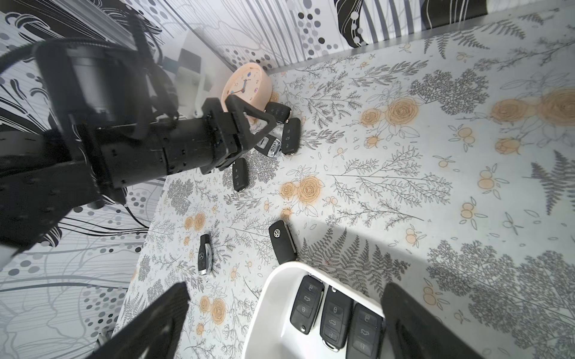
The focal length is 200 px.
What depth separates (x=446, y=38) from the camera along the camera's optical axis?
0.282 metres

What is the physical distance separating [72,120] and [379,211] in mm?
333

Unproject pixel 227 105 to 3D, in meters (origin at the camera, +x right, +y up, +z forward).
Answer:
(-0.074, 0.090, 0.261)

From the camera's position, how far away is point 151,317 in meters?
0.072

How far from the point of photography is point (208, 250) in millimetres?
410

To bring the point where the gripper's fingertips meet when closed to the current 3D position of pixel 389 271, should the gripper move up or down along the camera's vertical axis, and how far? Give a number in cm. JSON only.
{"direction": "down", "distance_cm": 5.4}

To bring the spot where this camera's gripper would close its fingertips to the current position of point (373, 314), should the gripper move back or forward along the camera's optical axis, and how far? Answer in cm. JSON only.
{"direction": "forward", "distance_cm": 13.2}

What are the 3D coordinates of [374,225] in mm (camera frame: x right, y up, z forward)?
(120, -57, 269)

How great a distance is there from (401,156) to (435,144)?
0.040 metres

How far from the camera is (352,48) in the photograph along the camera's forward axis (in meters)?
0.388

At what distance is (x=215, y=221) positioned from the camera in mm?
439

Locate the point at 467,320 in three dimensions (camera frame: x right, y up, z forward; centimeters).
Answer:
(18.2, -13.1, 20.0)

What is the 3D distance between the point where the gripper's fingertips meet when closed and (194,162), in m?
0.203

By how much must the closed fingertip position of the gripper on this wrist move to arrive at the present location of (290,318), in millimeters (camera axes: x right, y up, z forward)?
(9, -127, 180)

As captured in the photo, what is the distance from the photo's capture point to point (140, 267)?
0.553m

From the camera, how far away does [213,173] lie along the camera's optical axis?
1.602ft

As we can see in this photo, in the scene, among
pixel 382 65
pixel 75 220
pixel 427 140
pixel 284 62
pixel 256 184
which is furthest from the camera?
pixel 75 220

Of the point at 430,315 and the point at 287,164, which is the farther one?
the point at 287,164

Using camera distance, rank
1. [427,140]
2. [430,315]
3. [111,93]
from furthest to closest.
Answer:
1. [427,140]
2. [111,93]
3. [430,315]

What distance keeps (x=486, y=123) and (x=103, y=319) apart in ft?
3.075

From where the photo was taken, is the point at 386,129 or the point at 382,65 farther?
the point at 382,65

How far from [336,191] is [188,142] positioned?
214 mm

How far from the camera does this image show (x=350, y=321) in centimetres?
24.0

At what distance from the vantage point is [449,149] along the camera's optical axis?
9.69 inches

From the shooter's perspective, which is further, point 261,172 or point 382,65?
point 261,172

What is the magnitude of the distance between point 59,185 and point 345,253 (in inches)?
12.01

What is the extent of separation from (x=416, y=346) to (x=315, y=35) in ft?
1.463
